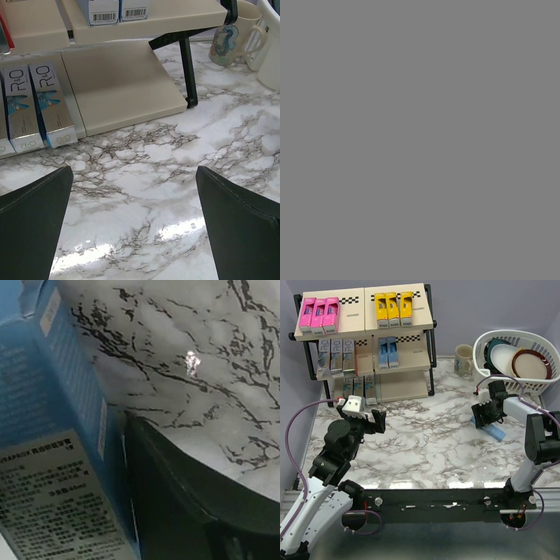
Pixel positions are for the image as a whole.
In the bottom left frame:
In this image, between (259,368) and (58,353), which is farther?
(259,368)

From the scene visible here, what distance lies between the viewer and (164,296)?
131 millimetres

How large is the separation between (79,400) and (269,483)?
86mm

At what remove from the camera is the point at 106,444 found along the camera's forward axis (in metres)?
0.133

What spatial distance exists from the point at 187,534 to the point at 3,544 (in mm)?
124

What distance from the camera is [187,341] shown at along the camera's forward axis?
5.48 inches

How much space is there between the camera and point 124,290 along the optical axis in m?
0.129

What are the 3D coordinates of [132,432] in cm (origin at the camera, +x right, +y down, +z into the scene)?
(-0.3, 0.3, 13.5)

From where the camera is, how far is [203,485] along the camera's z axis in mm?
92

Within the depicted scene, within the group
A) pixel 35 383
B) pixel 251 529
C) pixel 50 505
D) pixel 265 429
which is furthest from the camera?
pixel 265 429

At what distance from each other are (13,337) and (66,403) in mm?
21

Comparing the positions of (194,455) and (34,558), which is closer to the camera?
(34,558)

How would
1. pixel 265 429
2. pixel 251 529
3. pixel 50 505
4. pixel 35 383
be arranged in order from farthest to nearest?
pixel 265 429, pixel 50 505, pixel 35 383, pixel 251 529

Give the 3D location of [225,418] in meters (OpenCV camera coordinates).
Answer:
(0.027, -0.001, 0.155)

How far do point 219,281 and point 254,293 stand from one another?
11 millimetres

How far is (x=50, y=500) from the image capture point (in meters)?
0.127

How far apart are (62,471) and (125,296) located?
0.169 ft

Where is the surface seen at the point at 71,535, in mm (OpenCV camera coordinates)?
(-20, 33, 136)

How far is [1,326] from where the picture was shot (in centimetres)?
9.6

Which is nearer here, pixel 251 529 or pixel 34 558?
pixel 251 529

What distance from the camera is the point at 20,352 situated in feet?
0.329

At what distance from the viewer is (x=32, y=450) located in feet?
0.382

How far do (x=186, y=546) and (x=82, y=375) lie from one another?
60mm
